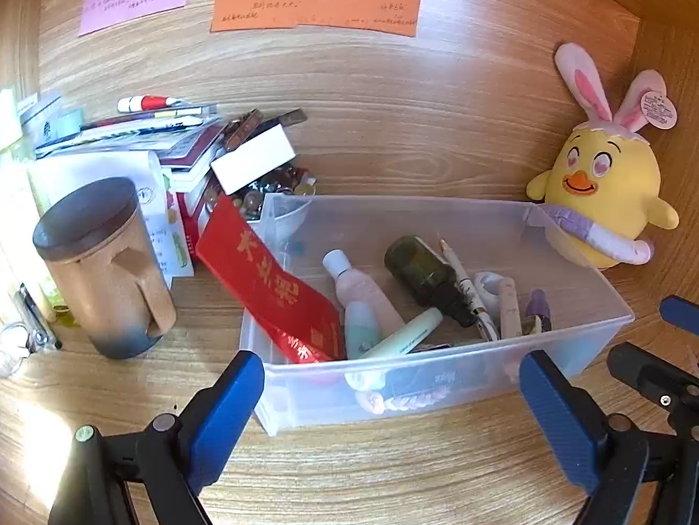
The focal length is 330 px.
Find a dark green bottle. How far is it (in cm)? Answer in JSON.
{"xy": [429, 278], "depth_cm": 24.3}
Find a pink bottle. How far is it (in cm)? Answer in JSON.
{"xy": [355, 285], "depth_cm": 25.6}
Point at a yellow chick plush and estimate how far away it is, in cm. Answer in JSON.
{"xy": [600, 189], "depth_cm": 28.9}
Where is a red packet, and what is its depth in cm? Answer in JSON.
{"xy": [299, 319], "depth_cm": 17.7}
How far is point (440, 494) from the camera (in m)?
0.155
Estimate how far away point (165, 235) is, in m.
0.226
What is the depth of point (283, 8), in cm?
23.0
